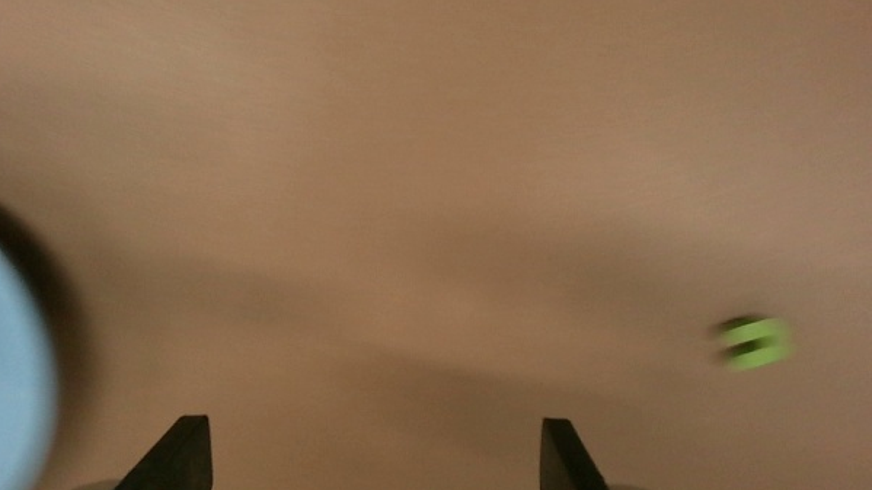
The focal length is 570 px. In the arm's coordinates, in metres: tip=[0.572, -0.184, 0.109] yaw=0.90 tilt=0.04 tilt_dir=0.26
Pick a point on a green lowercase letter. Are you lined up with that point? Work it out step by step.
Green lowercase letter: pixel (751, 342)
Spot straight below the gripper: (383, 337)
Gap right in the image ~ 0.187 m
Gap up in the image ~ -0.009 m
Image right, in the arm's axes = (cos(yaw), sin(yaw)) = (cos(0.90), sin(0.90)) = (0.622, 0.783)
Image up, in the arm's axes = (-sin(yaw), cos(yaw)) = (-0.783, 0.622)
Move = gap right * image right + gap up * image up = 0.187 * (0.622, 0.783) + (-0.009) * (-0.783, 0.622) = (0.123, 0.141) m
New position = tip + move = (0.572, -0.184) + (0.123, 0.141) = (0.695, -0.043) m
Length of the move = sqrt(0.123**2 + 0.141**2) = 0.187 m
Lined up (within 0.02 m)? 0.187 >= 0.02, so no
